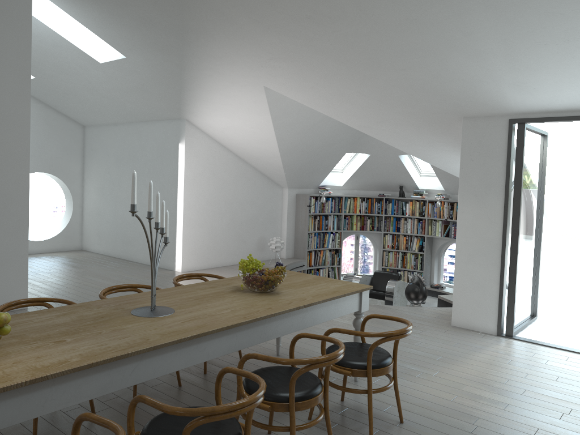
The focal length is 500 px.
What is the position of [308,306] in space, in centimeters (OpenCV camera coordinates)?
(13, 72, 347)

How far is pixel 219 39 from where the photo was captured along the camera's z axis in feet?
19.1

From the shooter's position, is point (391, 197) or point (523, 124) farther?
point (391, 197)

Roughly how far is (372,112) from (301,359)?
4349 mm

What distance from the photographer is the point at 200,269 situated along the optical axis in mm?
8906

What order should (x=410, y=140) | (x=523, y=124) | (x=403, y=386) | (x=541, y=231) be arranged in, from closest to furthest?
(x=403, y=386) < (x=523, y=124) < (x=541, y=231) < (x=410, y=140)

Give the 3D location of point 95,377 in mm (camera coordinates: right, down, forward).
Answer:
(-893, 803, 2304)

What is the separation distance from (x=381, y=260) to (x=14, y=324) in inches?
358

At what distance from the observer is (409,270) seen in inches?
429

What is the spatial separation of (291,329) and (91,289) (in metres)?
4.67

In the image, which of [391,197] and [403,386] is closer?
[403,386]

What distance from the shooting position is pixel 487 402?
384cm

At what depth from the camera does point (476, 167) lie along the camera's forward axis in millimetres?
5746

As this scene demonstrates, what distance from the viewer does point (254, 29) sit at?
17.7 feet

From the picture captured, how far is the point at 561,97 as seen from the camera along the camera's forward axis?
4956mm

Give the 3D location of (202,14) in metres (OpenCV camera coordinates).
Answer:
(-0.95, -2.04, 5.44)

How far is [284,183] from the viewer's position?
10195mm

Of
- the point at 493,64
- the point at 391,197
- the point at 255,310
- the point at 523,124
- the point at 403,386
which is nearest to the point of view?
the point at 255,310

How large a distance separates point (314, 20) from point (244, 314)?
10.3 ft

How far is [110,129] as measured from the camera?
995 cm

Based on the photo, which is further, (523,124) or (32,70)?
(32,70)

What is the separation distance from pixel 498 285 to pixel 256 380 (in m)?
4.09

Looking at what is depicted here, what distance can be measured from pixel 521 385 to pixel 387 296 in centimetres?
447
